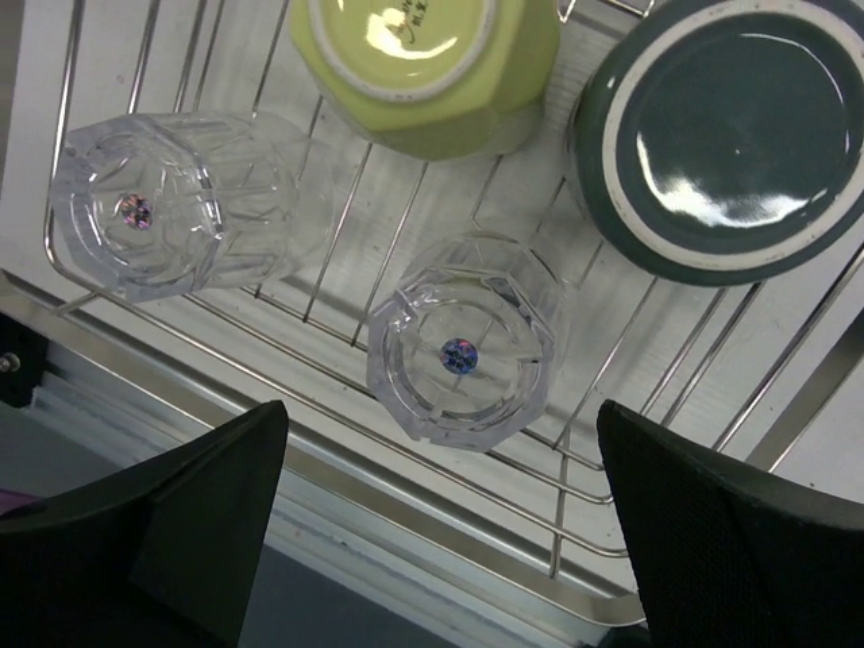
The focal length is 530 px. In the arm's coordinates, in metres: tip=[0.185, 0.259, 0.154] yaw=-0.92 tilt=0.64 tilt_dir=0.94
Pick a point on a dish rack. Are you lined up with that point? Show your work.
Dish rack: at (697, 358)
Going straight down, the gripper lands at: (457, 362)
Gap right in the image ≈ 0.105 m
Gap up in the image ≈ -0.029 m
Image right, in the arm's axes = (cos(yaw), sin(yaw)) = (cos(-0.92), sin(-0.92)) = (0.606, -0.796)
Image up, in the arm's axes = (-sin(yaw), cos(yaw)) = (0.796, 0.606)
Move = gap right × image right + gap up × image up = 0.105 × (0.606, -0.796) + (-0.029) × (0.796, 0.606) = (0.041, -0.101) m
Target = tip + move = (0.185, 0.259) + (0.041, -0.101) = (0.226, 0.158) m
Length of the move = √(0.041² + (-0.101)²) = 0.109 m
Lined up (within 0.02 m)? 0.109 ≥ 0.02, so no
